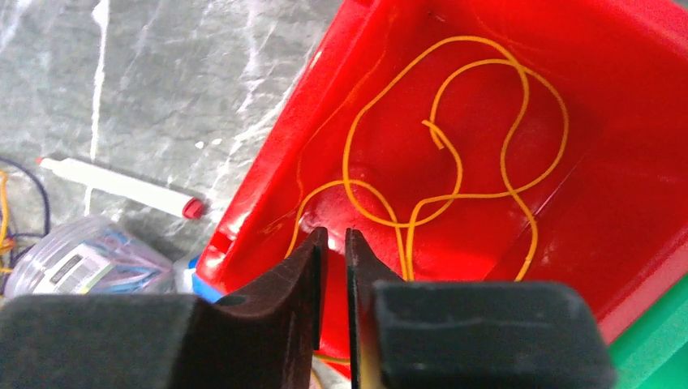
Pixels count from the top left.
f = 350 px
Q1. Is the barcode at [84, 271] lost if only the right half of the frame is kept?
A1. yes

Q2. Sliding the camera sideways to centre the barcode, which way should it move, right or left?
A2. left

